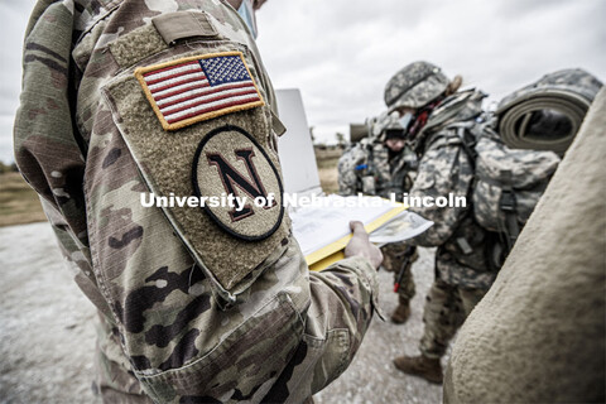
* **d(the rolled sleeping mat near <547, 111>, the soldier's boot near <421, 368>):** 1.253 m
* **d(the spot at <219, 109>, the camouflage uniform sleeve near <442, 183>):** 1.015 m
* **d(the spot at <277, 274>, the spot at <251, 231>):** 0.087 m
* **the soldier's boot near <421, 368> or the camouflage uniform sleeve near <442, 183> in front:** The camouflage uniform sleeve
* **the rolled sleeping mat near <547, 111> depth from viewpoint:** 1.099 m
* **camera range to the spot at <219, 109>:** 0.437 m
